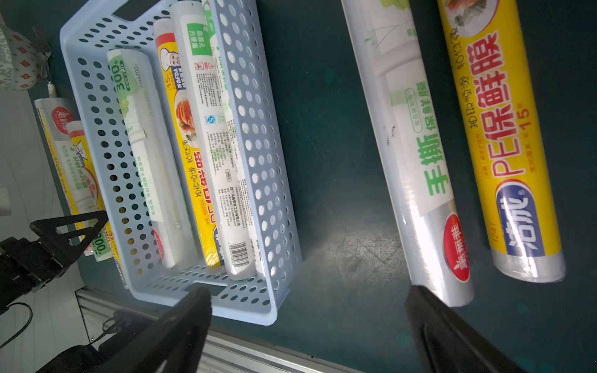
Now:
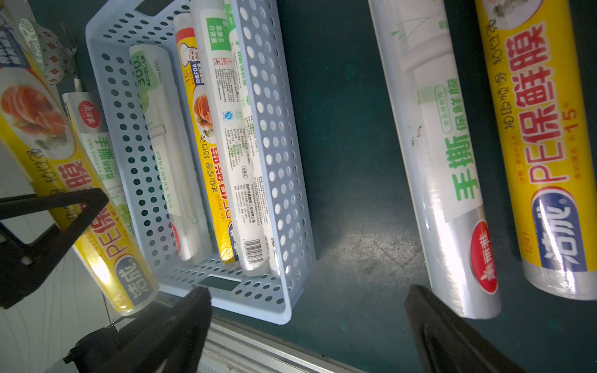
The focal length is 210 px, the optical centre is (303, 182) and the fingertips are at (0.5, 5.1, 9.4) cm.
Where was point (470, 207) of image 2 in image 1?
[442, 201]
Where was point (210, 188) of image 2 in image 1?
[193, 192]
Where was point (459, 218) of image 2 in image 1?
[432, 212]
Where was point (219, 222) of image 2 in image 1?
[203, 227]
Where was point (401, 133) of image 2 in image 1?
[377, 133]
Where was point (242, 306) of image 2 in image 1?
[228, 310]
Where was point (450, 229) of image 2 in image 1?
[425, 223]
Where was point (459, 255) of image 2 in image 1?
[434, 248]
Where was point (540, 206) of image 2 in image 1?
[503, 198]
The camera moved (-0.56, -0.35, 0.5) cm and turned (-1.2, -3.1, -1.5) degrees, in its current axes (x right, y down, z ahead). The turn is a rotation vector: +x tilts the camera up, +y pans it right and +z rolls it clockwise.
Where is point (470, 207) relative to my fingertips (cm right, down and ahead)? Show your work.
In image 1: (442, 201)
Lens distortion: small
Corrected for the turn = (442, 201) rotated by (1.2, 3.1, 1.5) degrees = (458, 201)
Disparity in x = 458 - 470 = -12 px
Pixels from centre = 458 - 303 = 155 px
Depth = (focal length × move right - pixels from centre × move ahead) / disparity = (210 × (-0.56) - 155 × 0.5) / (-12) = (-117.6 - 77.5) / (-12) = -195.1 / (-12) = 16.3 cm
Right of the camera ≈ 12.9 cm
Down from the camera ≈ 1.8 cm
Offset = (right, down, depth) - fingertips = (12.9, 1.8, 16.3) - (0.5, 5.1, 9.4) = (12.4, -3.3, 6.9) cm
Between the fingers? no
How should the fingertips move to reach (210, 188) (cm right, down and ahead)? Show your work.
In image 1: (193, 192)
Lens distortion: small
Corrected for the turn = (193, 192) rotated by (1.2, 3.1, 1.5) degrees = (207, 185)
Disparity in x = 207 - 210 = -3 px, too small to triangulate
Depth ≈ 28.2 cm
Right of the camera ≈ -12.6 cm
Down from the camera ≈ 0.7 cm
Offset = (right, down, depth) - fingertips = (-12.6, 0.7, 28.2) - (0.5, 5.1, 9.4) = (-13.1, -4.4, 18.8) cm
Between the fingers? no
